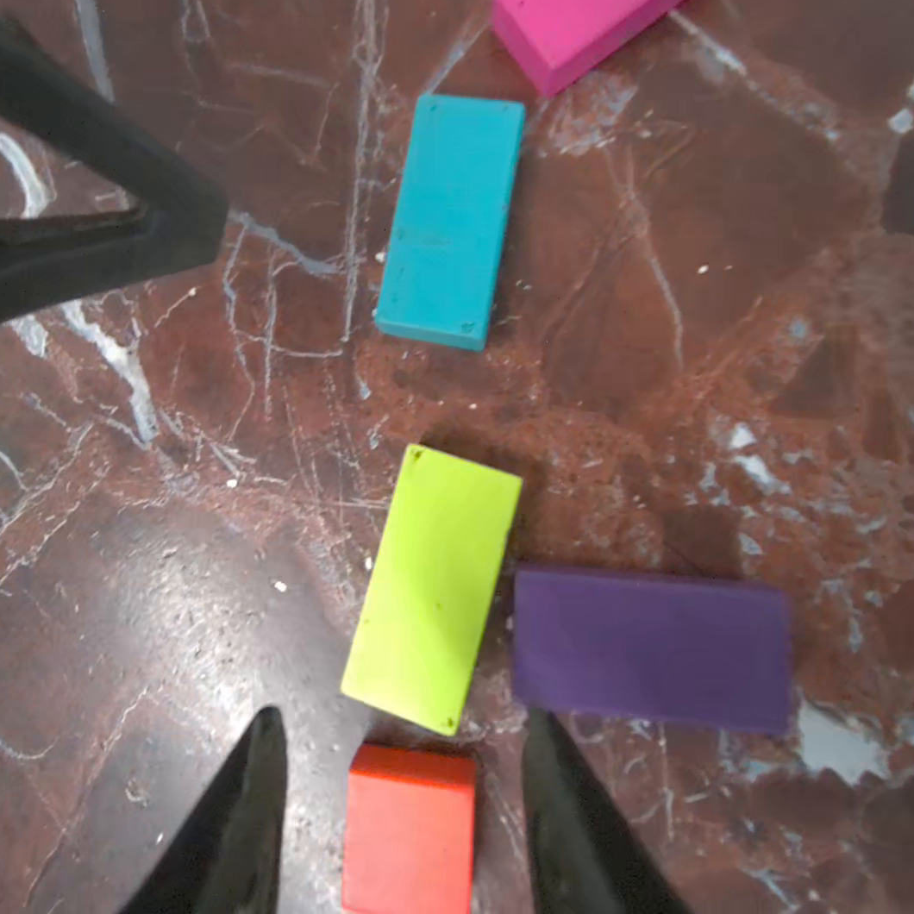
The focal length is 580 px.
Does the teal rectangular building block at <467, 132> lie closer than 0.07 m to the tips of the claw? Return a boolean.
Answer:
false
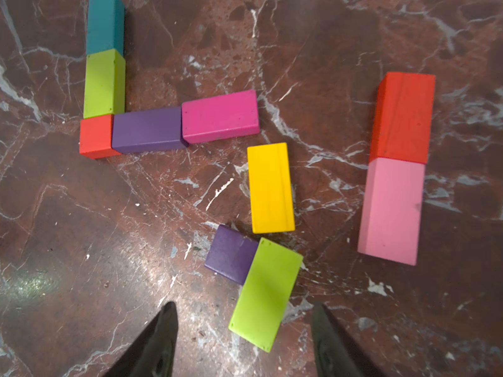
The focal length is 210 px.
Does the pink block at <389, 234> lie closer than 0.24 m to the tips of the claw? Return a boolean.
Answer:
true
